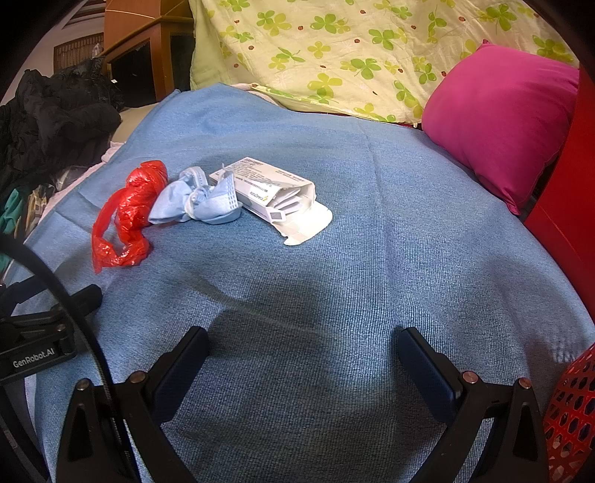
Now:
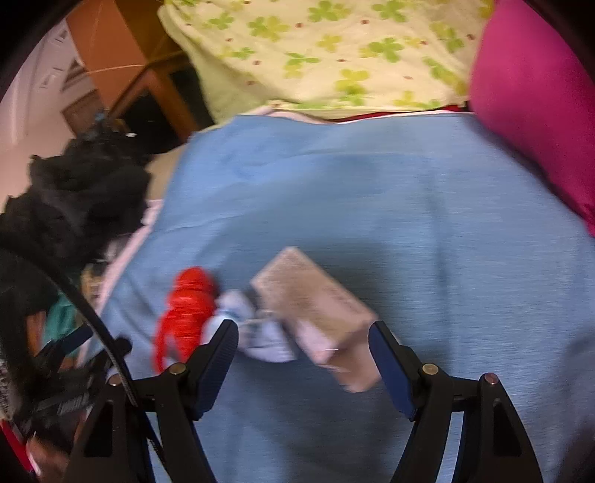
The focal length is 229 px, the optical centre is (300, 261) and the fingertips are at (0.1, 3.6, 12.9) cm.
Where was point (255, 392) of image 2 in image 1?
[194, 249]
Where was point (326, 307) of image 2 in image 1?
[273, 177]
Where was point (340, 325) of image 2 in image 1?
[285, 184]
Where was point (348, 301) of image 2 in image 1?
[294, 176]
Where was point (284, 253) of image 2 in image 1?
[241, 160]
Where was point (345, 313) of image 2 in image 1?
[290, 180]
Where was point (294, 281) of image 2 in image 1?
[248, 167]
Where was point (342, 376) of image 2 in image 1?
[283, 228]
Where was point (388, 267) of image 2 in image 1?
[326, 181]
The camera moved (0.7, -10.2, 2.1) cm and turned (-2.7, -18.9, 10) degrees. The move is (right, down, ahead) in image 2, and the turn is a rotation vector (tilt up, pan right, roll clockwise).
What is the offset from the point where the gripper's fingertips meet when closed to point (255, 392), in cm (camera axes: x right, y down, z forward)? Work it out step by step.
Match in image 1: (194, 249)
Lens distortion: too large to triangulate
Estimated depth: about 14.7 cm
Right of the camera: about -3.3 cm
Down from the camera: about 9.7 cm
From the fingertips = (right, down, depth) - fingertips = (-3.3, 9.7, 14.7) - (0.1, 3.6, 12.9) = (-3.4, 6.1, 1.8) cm
Between the fingers? no
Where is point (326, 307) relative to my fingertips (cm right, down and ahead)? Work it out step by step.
Match in image 1: (273, 177)
Lens distortion: small
With the camera's turn undone = (273, 177) rotated by (2.7, 18.9, -10) degrees = (334, 163)
Parallax in y = 163 - 307 = -144 px
Pixels from centre = 163 - 261 = -98 px
Depth = (focal length * move down - pixels from centre * move ahead) / parallax = (229 * (-10.2) - (-98) * 2.1) / (-144) = (-2335.8 - (-205.8)) / (-144) = -2130 / (-144) = 14.8 cm
Right of the camera = (x - centre x) * depth / focal length = (326 - 300) * 14.8 / 229 = 1.7 cm
Down from the camera = (y - centre y) * depth / focal length = (307 - 261) * 14.8 / 229 = 3.0 cm
From the fingertips = (right, down, depth) - fingertips = (1.7, 3.0, 14.8) - (0.1, 3.6, 12.9) = (1.6, -0.6, 1.9) cm
Between the fingers? no
